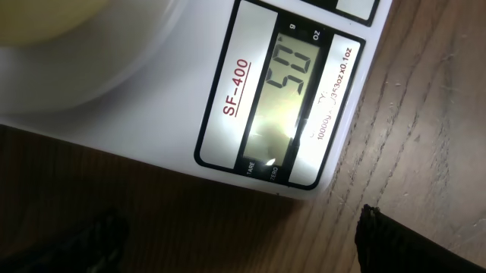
Measure the sideways offset of the scale at column 228, row 106 from the jaws. Use inches.
Answer: left by 0.2 inches
What's the depth of the scale at column 228, row 106 in this frame? Use inches.
Answer: 3.9 inches
